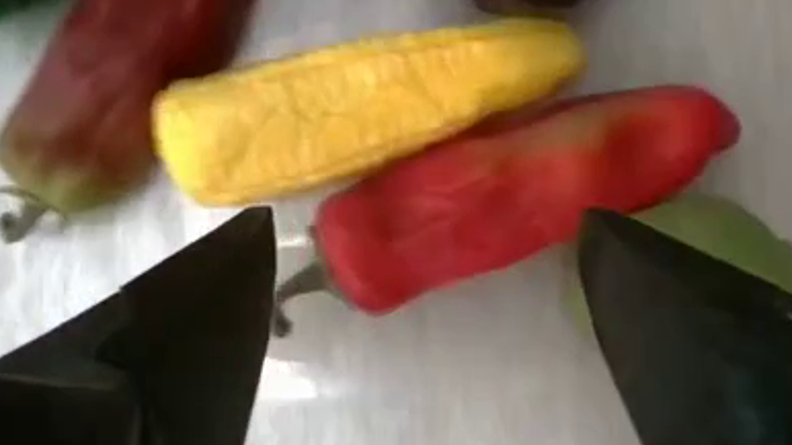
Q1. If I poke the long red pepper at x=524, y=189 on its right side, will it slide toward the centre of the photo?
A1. yes

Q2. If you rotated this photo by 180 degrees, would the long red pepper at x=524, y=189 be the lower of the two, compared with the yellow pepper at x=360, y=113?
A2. no

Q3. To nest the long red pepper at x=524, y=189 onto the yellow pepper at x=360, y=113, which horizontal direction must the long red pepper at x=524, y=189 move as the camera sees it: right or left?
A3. left

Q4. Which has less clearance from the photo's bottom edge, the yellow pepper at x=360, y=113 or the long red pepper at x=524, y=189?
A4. the long red pepper

